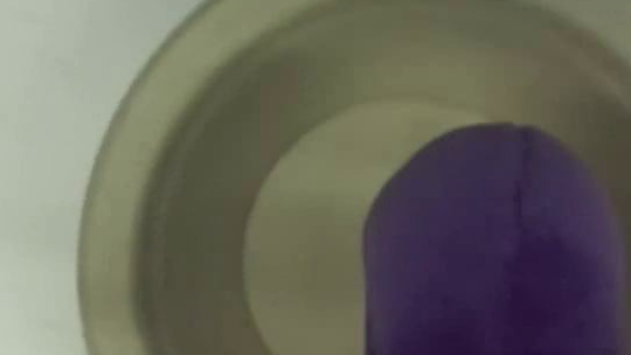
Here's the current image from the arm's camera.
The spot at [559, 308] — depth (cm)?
12.8

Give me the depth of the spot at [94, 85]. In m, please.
0.232

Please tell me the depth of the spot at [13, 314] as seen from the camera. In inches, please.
9.1

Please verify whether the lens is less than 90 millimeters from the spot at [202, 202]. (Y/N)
N

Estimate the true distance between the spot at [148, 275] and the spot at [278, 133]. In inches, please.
2.0

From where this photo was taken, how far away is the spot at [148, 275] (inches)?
7.9

